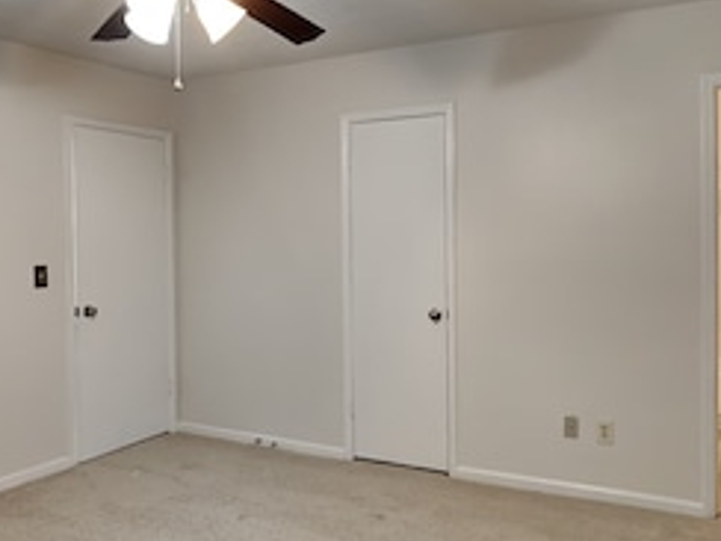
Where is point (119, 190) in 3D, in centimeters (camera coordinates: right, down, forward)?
(-152, -51, 450)

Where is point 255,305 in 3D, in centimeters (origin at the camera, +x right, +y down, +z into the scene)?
(-69, 22, 468)

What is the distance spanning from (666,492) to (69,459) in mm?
3219

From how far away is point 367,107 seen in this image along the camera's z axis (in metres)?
4.20

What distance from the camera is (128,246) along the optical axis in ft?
15.0

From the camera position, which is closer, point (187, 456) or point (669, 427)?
point (669, 427)

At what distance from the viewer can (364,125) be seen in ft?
13.9

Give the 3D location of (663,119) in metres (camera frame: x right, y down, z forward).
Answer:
(1.43, -0.72, 3.39)

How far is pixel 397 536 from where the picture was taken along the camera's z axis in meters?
3.25

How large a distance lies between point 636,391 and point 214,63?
3046mm

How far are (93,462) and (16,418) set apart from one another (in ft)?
1.86

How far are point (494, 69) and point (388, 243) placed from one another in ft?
3.74

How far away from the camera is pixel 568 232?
3.65 meters

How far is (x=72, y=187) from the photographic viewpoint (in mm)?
4184

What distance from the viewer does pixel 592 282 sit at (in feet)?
11.8

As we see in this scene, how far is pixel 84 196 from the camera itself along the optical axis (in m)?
4.27

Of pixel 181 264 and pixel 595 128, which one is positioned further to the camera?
pixel 181 264

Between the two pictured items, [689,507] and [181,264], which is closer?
[689,507]

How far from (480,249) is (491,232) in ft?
0.39

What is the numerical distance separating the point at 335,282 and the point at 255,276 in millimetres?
594

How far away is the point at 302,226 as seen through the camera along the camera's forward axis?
4.48 metres
